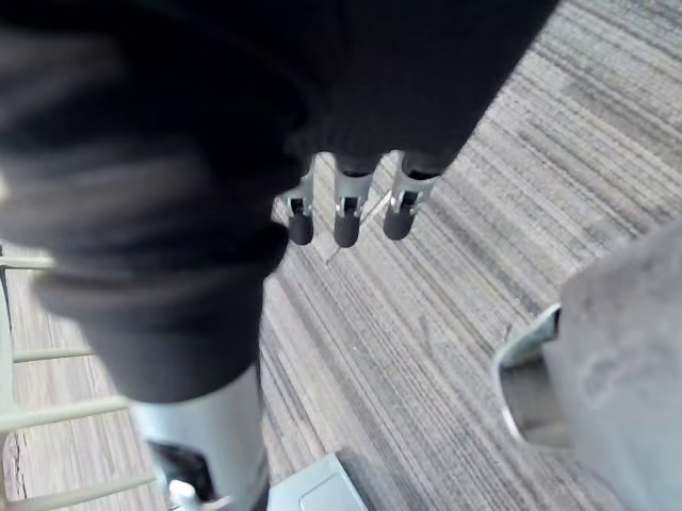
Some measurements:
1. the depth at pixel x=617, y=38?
I'd say 0.303 m.
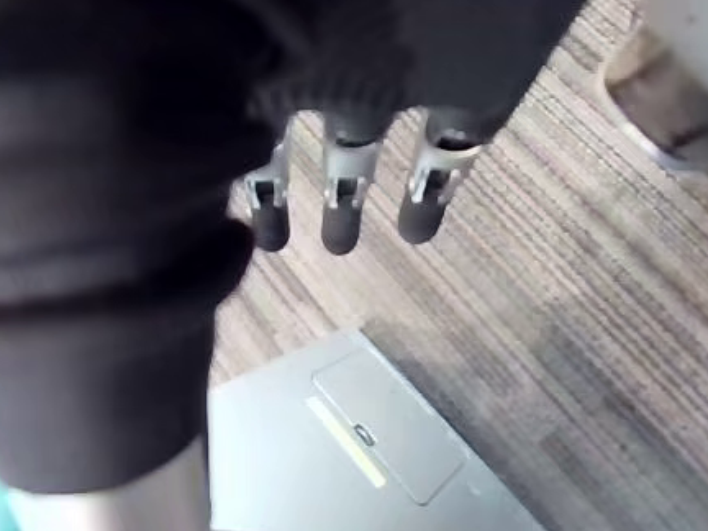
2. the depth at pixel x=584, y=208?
I'd say 0.373 m.
